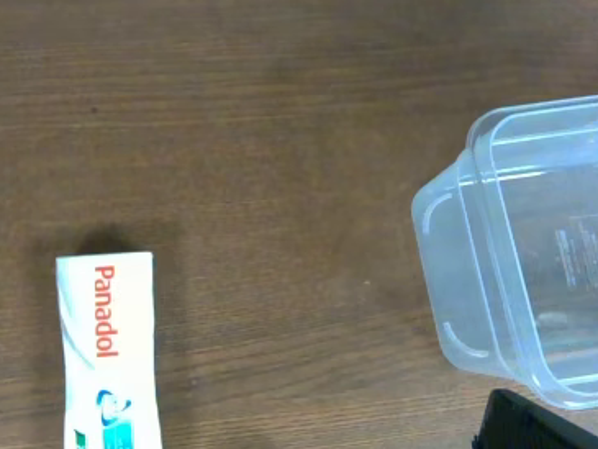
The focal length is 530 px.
Input: How far forward along the gripper's pointing direction does the container at 580,218 sit relative to the gripper's fingertips (mm)? Number only.
Output: 237
Input: Is the container at 580,218 leftwards compared to the claw? Reply YES or NO.
Output: NO
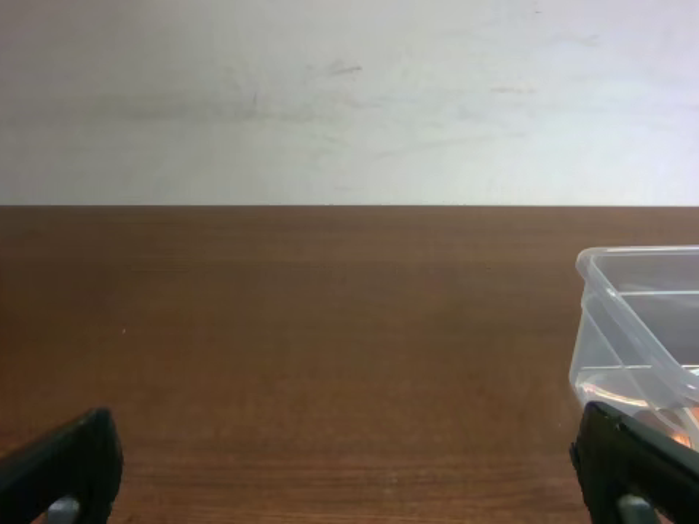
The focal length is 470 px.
Input: How far forward along the gripper's pointing direction does the container at 692,306 sit relative to the gripper's fingertips (mm)? Number only.
Output: 206
Input: Is the container at 692,306 leftwards compared to the claw? Reply YES or NO.
Output: NO
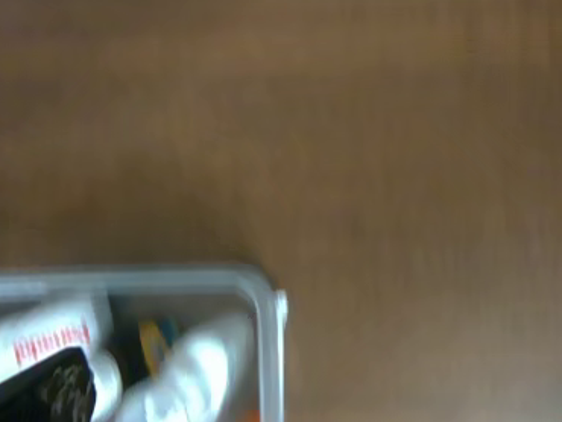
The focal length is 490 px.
Input: How far forward along the gripper's pointing direction does the white bottle at 172,407 sit relative to the gripper's fingertips (mm)? Number only.
Output: 82
Input: Is the white bottle at 172,407 leftwards compared to the claw? Reply YES or NO.
Output: YES
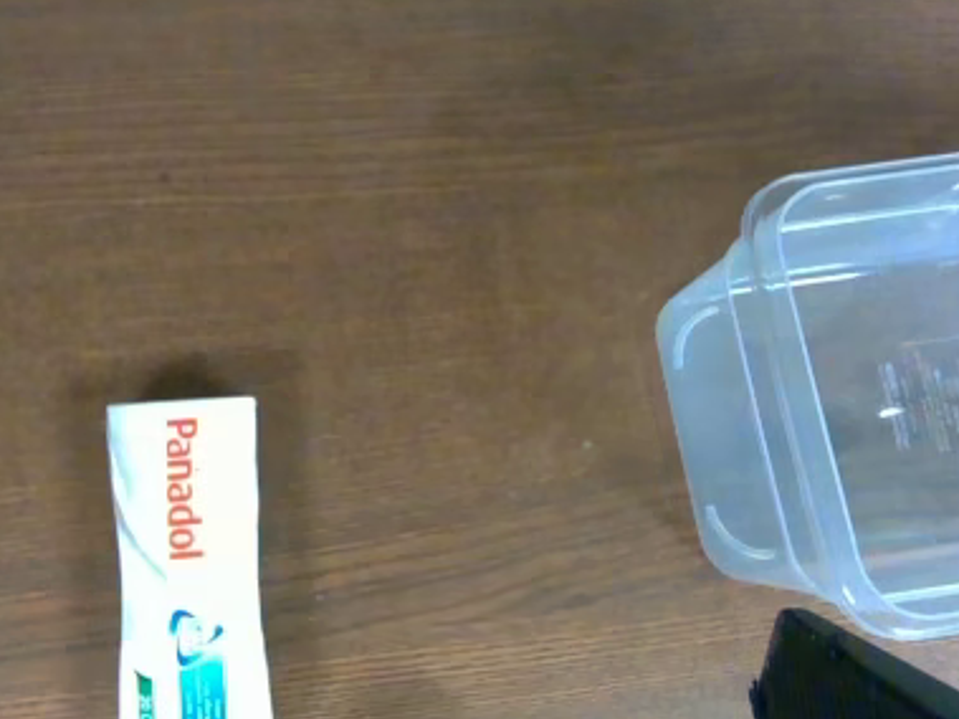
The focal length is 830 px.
Input: How far forward along the gripper's pointing direction does the container at 917,343 sit relative to the gripper's fingertips (mm)? Number only.
Output: 237
Input: Is the container at 917,343 leftwards compared to the claw? Reply YES or NO.
Output: NO
